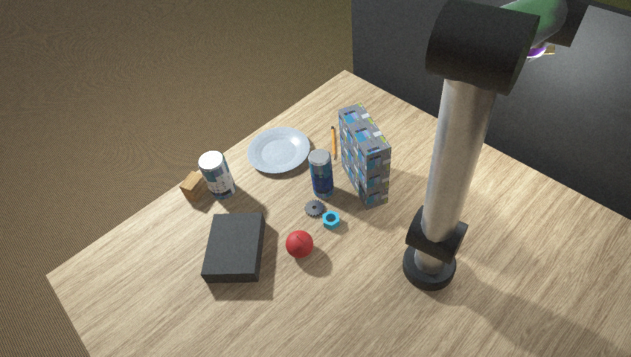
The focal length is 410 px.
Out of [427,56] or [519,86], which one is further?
[519,86]

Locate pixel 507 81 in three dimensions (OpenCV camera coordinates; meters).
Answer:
(0.192, -0.097, 0.407)

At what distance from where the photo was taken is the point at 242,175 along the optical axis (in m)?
1.100

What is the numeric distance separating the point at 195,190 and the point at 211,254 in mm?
203

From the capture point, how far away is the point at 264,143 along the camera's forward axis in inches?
45.72

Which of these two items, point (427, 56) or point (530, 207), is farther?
point (530, 207)

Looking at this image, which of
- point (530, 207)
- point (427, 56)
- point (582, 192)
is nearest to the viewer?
point (427, 56)

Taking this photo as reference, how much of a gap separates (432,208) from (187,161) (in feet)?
5.624

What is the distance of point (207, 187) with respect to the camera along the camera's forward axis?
3.525 feet

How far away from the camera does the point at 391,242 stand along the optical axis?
92.9 centimetres

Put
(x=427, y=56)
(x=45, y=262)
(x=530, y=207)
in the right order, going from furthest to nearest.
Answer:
(x=45, y=262)
(x=530, y=207)
(x=427, y=56)

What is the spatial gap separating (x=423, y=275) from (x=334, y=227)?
0.763ft

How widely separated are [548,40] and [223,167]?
27.69 inches

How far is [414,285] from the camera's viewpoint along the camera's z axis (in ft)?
2.799

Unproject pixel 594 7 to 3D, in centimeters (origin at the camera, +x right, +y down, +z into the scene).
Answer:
(52.2, -31.9, 76.1)

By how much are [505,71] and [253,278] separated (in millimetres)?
664

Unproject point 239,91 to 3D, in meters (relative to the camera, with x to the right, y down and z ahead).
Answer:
(-0.463, -0.526, 2.469)

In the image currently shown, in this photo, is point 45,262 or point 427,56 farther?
point 45,262

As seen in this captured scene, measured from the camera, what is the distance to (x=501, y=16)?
0.402 metres

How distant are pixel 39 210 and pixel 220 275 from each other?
1.632m

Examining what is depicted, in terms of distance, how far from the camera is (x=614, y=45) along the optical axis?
2.540ft

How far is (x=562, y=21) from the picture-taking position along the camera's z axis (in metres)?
0.555

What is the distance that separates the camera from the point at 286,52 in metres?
2.687
